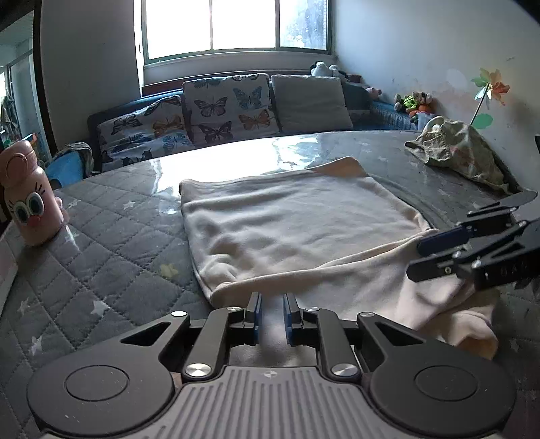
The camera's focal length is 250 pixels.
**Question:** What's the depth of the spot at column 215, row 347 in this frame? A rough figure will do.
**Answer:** 3 in.

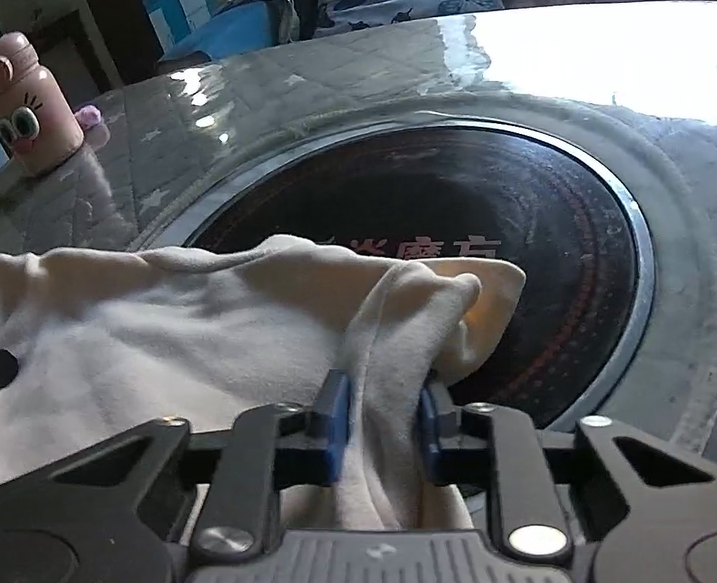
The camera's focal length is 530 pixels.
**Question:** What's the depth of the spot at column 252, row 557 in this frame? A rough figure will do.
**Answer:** 2 in.

